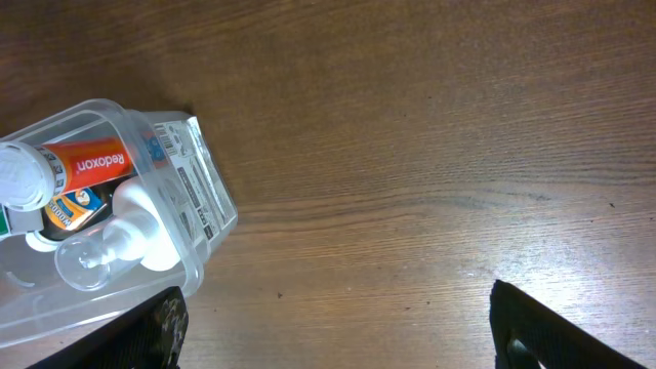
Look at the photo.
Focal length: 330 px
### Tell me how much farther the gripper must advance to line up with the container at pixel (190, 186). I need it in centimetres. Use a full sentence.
Looking down the gripper's axis, the fingertips are behind the container at pixel (190, 186) by 14 centimetres.

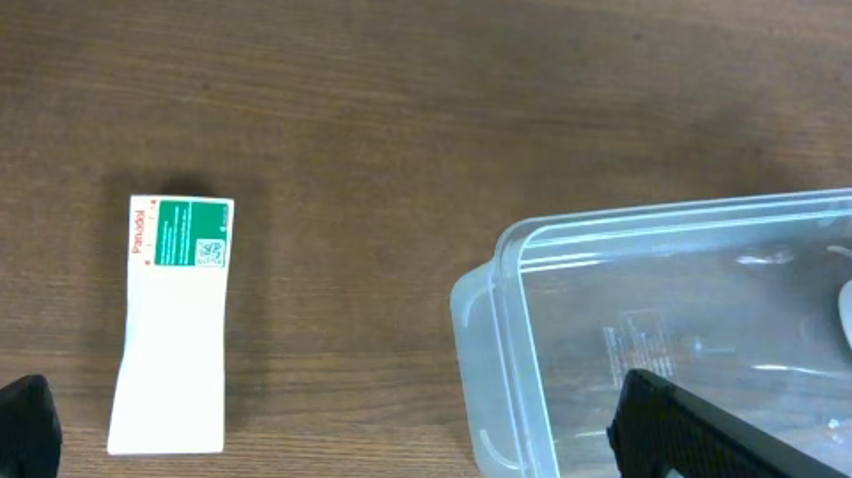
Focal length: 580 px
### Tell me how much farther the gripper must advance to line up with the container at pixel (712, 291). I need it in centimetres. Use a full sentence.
Looking down the gripper's axis, the fingertips are behind the container at pixel (712, 291) by 22 centimetres.

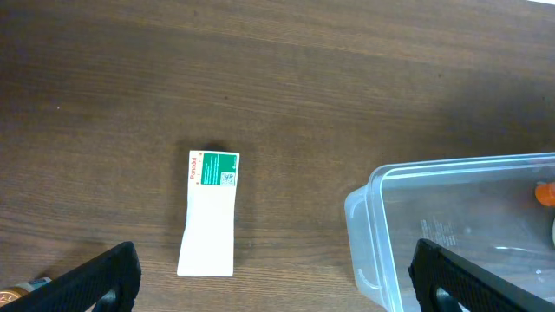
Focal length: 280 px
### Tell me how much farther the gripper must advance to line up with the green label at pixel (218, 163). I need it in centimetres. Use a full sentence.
Looking down the gripper's axis, the fingertips are behind the green label at pixel (218, 163) by 18 centimetres.

